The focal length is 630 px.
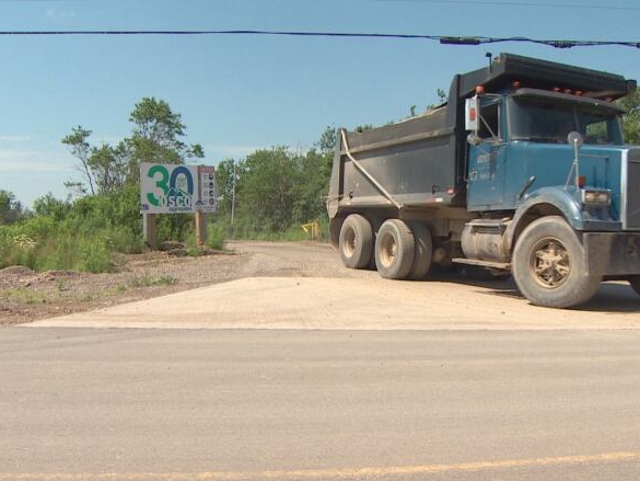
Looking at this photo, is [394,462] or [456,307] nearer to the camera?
[394,462]

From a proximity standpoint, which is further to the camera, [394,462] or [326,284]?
[326,284]

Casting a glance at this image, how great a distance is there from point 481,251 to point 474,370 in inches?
214

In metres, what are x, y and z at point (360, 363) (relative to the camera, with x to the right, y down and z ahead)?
(0.37, 1.13, 5.75)

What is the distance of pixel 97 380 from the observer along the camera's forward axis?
5163 mm

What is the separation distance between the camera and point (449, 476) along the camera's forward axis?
3236 millimetres

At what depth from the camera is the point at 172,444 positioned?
3.73 meters

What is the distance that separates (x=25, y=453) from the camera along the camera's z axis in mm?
3619

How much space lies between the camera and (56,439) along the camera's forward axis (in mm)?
3812

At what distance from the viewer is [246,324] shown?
788 centimetres

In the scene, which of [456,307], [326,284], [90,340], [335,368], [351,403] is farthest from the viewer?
[326,284]

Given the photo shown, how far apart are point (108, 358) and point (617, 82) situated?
956 centimetres

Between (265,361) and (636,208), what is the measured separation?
5.80 meters

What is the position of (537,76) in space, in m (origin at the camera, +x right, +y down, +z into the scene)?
(3.60, -2.71, 10.17)

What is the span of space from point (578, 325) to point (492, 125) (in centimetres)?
403

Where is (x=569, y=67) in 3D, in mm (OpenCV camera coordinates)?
(4267, -2957, 10495)

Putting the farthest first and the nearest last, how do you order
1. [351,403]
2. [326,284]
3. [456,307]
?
[326,284], [456,307], [351,403]

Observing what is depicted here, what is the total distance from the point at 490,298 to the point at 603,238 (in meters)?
2.57

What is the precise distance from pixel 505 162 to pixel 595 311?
2.76 m

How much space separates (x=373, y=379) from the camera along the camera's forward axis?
5156 mm

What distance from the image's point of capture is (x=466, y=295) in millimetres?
10846

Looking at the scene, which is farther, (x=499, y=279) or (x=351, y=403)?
(x=499, y=279)

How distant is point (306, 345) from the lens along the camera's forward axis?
21.5ft
